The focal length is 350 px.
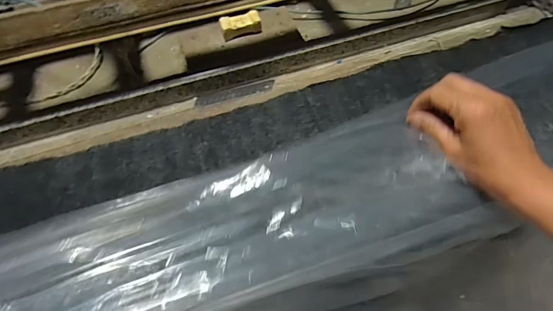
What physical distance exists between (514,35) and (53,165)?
0.57m

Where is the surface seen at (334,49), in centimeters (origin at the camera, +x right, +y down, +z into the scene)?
(7.1, -12.9, 42.5)

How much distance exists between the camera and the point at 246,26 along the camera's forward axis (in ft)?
1.39

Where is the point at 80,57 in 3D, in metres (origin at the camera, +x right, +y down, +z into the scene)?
(-0.260, -0.130, 0.461)

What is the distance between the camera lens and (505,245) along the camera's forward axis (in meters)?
0.48

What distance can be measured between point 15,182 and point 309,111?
31.4 cm

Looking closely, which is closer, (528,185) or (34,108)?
(528,185)

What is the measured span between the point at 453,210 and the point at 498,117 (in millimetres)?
93

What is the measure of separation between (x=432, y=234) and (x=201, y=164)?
236 mm

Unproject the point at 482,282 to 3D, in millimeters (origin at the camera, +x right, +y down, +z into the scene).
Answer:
(295, 182, 496)

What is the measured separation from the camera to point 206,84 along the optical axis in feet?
1.33

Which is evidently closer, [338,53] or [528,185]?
[528,185]

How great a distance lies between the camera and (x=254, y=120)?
0.39 meters

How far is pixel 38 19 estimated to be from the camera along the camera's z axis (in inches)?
11.98

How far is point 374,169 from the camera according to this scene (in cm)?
34.6

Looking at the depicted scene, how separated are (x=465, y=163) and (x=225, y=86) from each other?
26.8cm

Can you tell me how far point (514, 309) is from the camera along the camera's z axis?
18.01 inches

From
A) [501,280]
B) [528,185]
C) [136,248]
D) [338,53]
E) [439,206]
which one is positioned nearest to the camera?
[136,248]

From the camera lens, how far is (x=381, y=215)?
32.5 centimetres

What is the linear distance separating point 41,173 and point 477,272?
0.57 meters

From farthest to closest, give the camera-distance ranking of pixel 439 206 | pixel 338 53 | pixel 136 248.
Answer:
pixel 338 53 → pixel 439 206 → pixel 136 248

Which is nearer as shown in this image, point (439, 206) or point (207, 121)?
point (439, 206)

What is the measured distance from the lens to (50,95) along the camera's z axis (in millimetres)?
413
